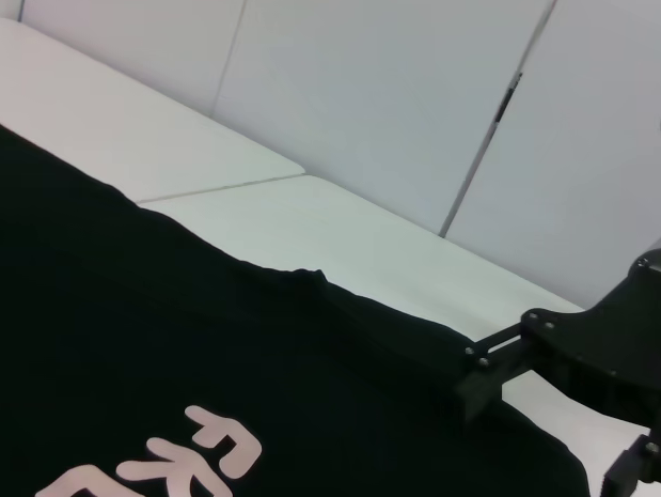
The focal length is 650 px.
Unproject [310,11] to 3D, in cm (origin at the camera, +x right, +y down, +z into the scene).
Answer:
(-2.7, -31.4, 86.8)

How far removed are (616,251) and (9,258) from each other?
2.126ft

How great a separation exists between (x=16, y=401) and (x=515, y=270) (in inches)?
25.48

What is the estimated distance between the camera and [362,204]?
33.73 inches

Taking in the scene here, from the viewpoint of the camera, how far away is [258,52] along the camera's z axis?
35.84 inches

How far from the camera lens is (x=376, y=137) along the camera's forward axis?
86.4 centimetres

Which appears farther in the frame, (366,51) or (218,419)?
(366,51)

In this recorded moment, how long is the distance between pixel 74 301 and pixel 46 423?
10.9cm

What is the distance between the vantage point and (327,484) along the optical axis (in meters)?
0.34

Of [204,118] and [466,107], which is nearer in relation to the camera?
[466,107]

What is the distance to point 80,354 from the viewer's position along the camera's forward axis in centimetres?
35.3

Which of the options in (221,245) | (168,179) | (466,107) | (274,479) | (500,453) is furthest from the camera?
(466,107)

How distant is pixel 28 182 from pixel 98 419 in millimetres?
275

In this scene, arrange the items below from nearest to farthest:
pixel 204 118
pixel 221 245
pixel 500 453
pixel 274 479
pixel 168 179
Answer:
1. pixel 274 479
2. pixel 500 453
3. pixel 221 245
4. pixel 168 179
5. pixel 204 118

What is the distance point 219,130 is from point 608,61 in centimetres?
49.7

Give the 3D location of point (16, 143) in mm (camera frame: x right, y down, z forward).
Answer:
(-276, -92, 576)

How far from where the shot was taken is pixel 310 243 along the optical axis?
65.2 centimetres

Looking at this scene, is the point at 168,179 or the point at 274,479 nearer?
the point at 274,479

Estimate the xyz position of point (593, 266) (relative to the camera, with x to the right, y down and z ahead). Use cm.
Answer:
(31.4, 2.2, 78.9)

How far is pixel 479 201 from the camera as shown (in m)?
0.83

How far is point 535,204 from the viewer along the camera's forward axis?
79.9 centimetres

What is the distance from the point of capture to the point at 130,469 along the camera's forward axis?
0.959 ft

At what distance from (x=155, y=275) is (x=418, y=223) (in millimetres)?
475
